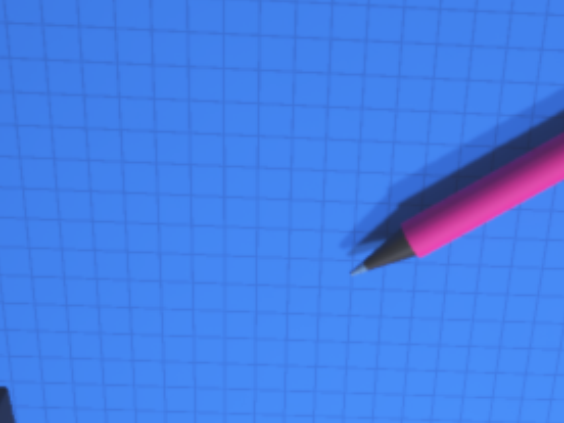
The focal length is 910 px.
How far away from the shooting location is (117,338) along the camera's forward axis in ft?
0.806

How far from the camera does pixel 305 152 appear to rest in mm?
220

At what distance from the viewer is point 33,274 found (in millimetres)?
239

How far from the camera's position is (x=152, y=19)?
209 millimetres

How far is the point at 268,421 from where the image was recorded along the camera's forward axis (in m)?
0.255
